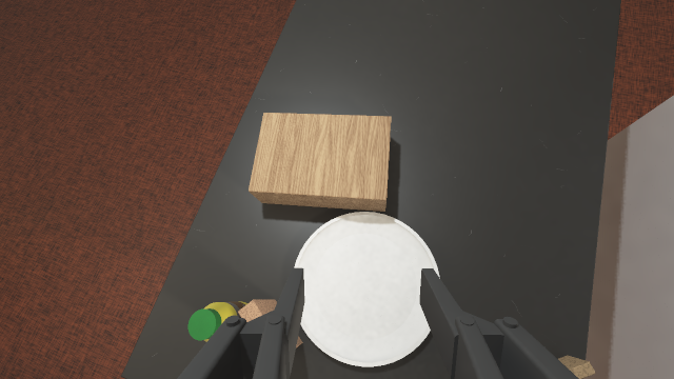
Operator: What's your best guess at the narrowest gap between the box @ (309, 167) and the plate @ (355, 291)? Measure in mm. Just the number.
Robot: 5
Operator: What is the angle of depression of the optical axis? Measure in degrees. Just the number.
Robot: 70
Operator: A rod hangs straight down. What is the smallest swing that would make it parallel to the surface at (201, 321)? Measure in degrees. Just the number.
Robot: 90
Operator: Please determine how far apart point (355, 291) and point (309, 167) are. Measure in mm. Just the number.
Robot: 171
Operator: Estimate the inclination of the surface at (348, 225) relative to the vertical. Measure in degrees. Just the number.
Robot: 69
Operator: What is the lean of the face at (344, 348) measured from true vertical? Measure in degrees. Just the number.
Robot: 68
